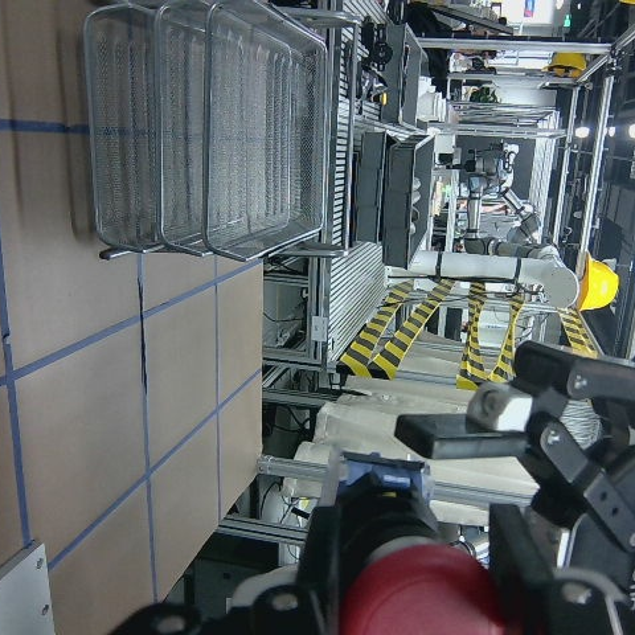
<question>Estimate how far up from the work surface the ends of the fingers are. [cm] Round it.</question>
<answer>43 cm</answer>
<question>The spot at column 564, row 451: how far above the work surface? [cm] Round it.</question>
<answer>48 cm</answer>
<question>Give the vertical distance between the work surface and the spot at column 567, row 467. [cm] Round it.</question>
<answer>48 cm</answer>
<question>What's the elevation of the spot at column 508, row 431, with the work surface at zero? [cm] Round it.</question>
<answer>46 cm</answer>
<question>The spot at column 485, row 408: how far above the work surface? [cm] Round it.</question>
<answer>45 cm</answer>
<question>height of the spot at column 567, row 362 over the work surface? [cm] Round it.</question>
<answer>48 cm</answer>
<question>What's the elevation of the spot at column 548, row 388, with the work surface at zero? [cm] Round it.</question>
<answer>47 cm</answer>
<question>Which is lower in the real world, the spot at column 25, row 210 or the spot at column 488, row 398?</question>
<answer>the spot at column 25, row 210</answer>
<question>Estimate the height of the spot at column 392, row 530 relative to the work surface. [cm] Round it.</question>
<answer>43 cm</answer>
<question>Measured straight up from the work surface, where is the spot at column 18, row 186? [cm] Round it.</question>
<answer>0 cm</answer>
